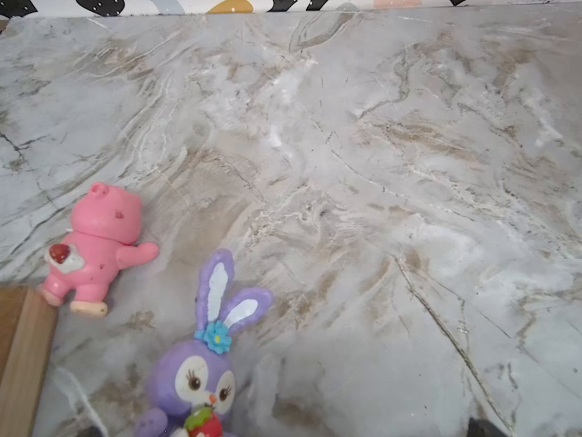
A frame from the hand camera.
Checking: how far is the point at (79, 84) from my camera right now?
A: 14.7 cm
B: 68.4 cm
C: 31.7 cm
C
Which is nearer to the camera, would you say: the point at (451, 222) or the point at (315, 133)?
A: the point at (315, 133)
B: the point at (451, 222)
B
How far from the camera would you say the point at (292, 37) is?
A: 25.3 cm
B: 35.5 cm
B
